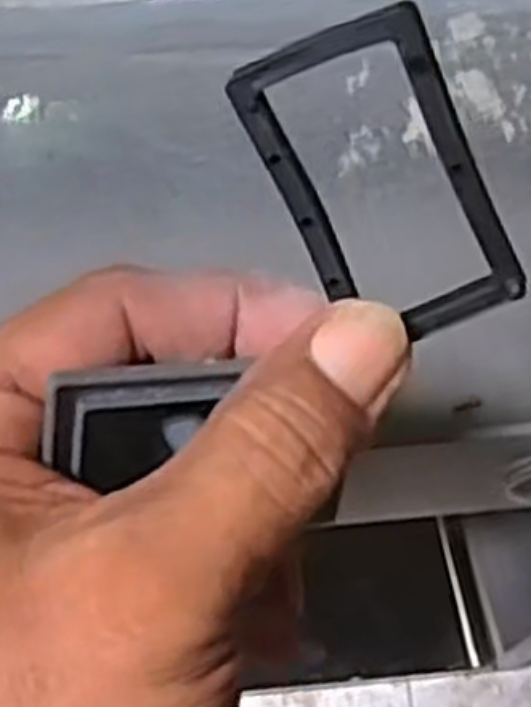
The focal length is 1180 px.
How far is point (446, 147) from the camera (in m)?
0.205
